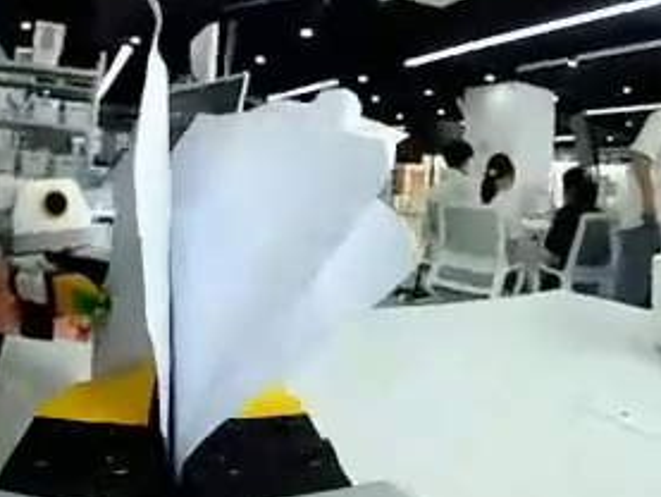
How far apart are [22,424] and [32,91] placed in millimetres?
5352

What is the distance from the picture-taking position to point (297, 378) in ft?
1.771

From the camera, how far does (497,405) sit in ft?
1.682

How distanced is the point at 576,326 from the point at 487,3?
166.35 inches

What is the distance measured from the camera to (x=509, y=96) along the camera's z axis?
610.8cm

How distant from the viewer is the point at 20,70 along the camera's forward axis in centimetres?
384.8

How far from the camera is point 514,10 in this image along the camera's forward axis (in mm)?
4268

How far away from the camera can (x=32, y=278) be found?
0.321 metres

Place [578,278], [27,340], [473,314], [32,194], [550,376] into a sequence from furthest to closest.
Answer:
1. [578,278]
2. [473,314]
3. [550,376]
4. [27,340]
5. [32,194]

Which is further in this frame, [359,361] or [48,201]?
[359,361]

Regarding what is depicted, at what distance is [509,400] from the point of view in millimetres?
526

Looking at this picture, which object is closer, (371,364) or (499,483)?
(499,483)

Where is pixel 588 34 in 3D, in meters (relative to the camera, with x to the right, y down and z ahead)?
(2.939, -1.984, 4.577)

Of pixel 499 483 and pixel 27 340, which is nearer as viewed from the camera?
pixel 499 483

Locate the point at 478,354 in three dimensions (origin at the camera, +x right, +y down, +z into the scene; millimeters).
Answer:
(214, 153, 682)

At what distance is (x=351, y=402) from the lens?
495 mm

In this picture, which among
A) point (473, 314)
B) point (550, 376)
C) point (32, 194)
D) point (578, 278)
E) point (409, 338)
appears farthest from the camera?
point (578, 278)

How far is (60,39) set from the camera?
403.1cm

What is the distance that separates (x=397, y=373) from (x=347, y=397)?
0.105 meters

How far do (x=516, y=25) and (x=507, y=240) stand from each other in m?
2.663

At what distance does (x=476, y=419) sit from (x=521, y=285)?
279.6cm

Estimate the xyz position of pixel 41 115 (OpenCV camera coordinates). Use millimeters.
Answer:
(-2719, -1217, 4082)

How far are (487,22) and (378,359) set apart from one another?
4.838 meters
